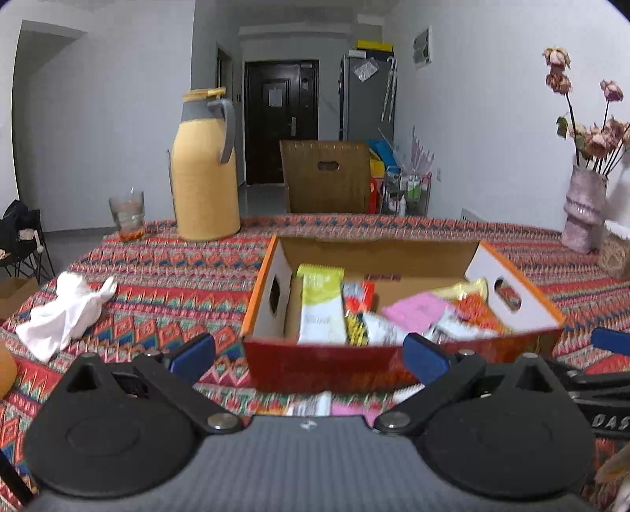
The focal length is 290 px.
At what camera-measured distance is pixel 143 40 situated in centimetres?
188.2

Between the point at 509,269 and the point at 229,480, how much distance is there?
0.412 m

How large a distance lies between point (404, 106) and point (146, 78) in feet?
8.197

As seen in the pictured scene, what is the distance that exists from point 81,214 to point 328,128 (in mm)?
3829

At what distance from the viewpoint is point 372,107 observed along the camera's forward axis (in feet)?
8.922

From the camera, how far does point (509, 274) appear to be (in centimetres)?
33.3

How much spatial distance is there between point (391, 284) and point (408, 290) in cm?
3.0

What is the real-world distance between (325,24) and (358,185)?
3.937 m

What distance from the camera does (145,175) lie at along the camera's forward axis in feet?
8.281

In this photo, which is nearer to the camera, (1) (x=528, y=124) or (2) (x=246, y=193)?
(1) (x=528, y=124)

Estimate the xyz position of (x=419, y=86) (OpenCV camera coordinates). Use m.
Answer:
(0.912, -1.468, 2.004)

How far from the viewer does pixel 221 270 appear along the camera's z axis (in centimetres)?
46.6

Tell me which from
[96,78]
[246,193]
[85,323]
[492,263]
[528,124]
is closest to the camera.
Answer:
[85,323]

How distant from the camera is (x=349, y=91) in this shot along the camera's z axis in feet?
8.670

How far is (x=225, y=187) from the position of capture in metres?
0.564

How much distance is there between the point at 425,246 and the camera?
42.2cm

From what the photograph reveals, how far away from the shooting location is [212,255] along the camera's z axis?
0.521 metres

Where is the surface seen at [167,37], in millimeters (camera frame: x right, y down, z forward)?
(-1337, -2123, 1913)

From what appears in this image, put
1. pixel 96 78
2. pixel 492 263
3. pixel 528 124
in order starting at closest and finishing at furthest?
pixel 492 263 → pixel 528 124 → pixel 96 78

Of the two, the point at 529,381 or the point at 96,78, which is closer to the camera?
the point at 529,381

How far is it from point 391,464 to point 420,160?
96.71 inches

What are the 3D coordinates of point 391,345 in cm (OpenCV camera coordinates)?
(6.2, 6.3, 21.4)

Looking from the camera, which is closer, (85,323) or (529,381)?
(529,381)
